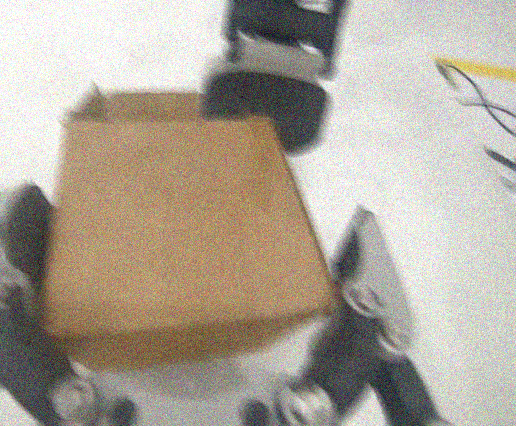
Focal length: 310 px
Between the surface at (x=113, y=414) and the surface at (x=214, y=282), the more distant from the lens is the surface at (x=214, y=282).
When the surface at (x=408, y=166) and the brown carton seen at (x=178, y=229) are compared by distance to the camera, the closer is the brown carton seen at (x=178, y=229).
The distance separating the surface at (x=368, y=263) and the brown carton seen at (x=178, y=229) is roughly 6 cm.
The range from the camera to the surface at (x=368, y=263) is 10 cm.
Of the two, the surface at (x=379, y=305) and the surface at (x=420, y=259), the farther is the surface at (x=420, y=259).
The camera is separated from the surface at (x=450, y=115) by 30 cm.
